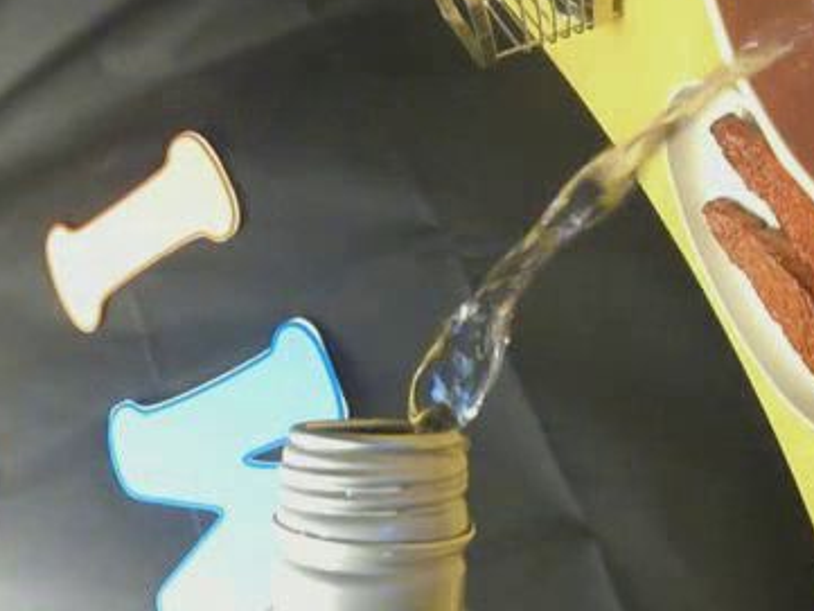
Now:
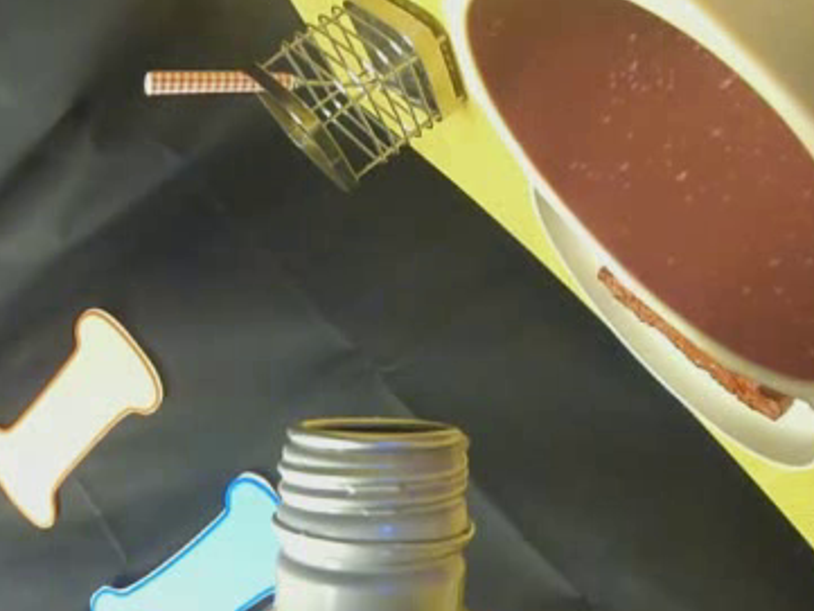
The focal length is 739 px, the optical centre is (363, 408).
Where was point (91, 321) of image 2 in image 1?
[186, 142]
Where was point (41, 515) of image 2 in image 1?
[86, 319]
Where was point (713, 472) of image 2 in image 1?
[746, 433]
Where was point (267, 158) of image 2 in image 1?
[402, 29]
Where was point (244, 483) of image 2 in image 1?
[294, 329]
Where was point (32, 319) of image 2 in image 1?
[127, 130]
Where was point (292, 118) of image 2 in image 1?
out of view
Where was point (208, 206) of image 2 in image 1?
[336, 61]
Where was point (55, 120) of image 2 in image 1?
out of view
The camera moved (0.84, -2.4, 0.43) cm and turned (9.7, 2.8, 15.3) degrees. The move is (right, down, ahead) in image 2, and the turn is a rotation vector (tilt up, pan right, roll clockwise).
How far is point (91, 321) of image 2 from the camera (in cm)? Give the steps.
Same point in image 1: (186, 142)
Lens distortion: too large to triangulate
Depth by eye: about 84.1 cm
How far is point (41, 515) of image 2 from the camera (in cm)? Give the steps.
Same point in image 1: (86, 319)
Lens distortion: too large to triangulate
Depth by eye: about 81.7 cm
